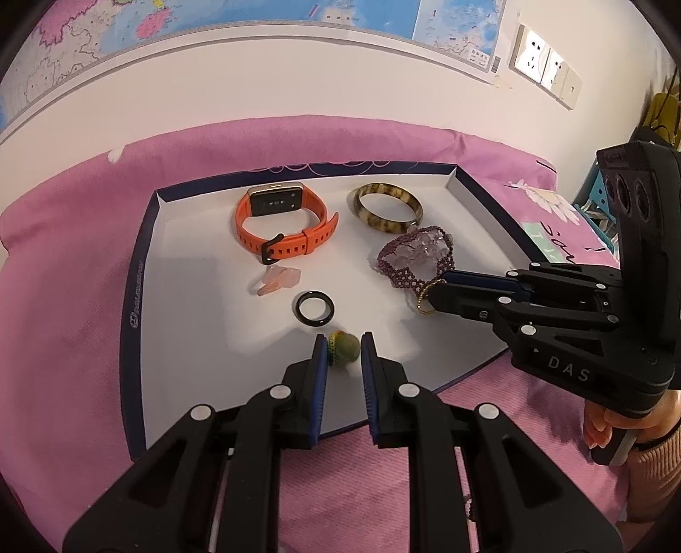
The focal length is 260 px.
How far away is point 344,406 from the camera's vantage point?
0.392 feet

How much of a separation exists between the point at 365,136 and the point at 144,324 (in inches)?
11.11

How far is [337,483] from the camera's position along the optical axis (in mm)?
94

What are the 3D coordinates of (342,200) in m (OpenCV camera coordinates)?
(0.000, -0.064, 0.219)

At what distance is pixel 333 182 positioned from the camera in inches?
8.60

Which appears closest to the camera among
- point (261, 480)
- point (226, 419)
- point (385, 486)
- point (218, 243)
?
point (261, 480)

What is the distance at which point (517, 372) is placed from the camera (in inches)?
5.57

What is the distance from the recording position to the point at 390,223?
0.653ft

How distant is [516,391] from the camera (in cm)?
13.3

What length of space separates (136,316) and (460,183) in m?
0.307

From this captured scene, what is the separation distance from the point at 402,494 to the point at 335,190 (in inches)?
8.92

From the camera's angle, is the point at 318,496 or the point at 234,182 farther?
the point at 234,182

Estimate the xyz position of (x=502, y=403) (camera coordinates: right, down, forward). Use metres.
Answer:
(0.100, 0.080, 0.127)

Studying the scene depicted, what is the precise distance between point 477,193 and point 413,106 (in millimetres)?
146

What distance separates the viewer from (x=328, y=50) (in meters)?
0.198

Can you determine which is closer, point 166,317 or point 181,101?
point 166,317

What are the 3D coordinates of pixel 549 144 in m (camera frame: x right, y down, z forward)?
(0.451, -0.285, 0.383)

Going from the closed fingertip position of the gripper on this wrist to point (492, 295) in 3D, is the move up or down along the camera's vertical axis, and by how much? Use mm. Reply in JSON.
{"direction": "up", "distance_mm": 23}

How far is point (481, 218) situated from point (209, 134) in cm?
29.4

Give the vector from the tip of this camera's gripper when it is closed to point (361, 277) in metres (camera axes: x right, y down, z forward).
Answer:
(0.013, -0.033, 0.042)

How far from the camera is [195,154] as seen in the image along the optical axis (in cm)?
22.0

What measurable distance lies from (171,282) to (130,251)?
2.53 inches

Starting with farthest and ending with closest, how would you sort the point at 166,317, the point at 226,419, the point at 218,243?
the point at 218,243, the point at 166,317, the point at 226,419

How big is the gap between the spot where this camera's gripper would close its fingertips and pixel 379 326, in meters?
0.030

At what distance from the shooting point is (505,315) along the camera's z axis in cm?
10.9

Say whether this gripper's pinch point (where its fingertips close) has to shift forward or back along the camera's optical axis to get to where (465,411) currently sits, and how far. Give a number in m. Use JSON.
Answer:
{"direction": "back", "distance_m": 0.058}

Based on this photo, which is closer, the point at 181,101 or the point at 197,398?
the point at 197,398
